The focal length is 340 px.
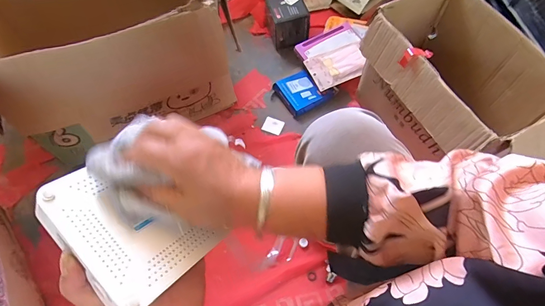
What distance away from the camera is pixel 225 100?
3.153ft

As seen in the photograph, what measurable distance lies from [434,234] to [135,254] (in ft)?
0.774

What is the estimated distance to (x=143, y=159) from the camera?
10.69 inches

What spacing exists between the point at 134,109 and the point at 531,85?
2.840 ft

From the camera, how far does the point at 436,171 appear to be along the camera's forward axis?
0.911ft

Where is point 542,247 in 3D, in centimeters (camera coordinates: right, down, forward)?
(16.9, 5.9, 21.2)

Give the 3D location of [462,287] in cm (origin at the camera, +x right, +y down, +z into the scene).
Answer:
(12.8, 9.1, 22.9)

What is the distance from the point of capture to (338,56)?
3.335 ft

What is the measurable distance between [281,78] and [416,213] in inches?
31.94

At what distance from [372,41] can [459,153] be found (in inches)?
20.49

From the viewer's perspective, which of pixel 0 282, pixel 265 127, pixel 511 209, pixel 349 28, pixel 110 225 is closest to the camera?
pixel 511 209

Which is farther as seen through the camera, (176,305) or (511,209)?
(176,305)

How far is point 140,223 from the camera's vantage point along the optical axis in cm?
28.4

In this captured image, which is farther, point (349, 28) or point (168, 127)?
point (349, 28)

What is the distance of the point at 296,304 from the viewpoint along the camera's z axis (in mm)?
740

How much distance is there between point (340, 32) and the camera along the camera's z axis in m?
1.079

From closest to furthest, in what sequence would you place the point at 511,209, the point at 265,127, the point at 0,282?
the point at 511,209, the point at 0,282, the point at 265,127

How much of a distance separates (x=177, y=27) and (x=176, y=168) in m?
0.484

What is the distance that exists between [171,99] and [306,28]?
508 millimetres

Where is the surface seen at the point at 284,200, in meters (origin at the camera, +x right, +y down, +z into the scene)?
(0.010, 0.040, 0.282)

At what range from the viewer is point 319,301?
0.734m

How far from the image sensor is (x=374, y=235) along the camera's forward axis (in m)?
0.273

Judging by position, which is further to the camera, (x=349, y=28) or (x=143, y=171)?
(x=349, y=28)
